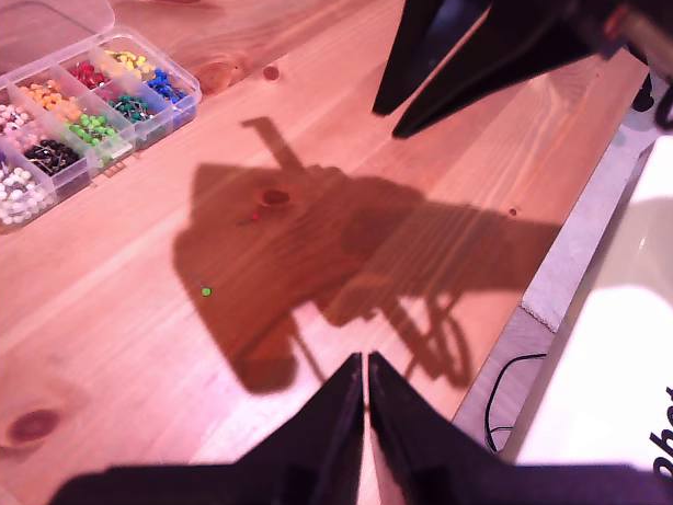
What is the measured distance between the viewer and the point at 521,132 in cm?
38.9

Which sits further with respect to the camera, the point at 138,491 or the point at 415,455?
the point at 415,455

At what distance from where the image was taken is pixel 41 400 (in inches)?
7.93

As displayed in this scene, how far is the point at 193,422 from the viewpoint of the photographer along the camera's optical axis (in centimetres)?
21.4

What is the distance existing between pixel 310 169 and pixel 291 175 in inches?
0.57

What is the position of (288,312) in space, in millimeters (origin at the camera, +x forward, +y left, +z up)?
(252, 24, -31)

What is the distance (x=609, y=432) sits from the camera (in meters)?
0.26

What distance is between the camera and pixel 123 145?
25.6cm

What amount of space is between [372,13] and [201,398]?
1.086 ft

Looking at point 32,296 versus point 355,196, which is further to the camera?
point 355,196

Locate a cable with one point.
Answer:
[492,398]

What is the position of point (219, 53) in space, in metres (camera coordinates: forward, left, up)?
(0.331, 0.076, 0.131)

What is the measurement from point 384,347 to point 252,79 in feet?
0.64

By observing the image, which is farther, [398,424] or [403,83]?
[403,83]

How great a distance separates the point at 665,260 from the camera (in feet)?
1.16

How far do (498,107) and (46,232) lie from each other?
0.33 m

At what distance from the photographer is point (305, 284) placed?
263mm

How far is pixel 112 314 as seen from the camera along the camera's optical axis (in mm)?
227
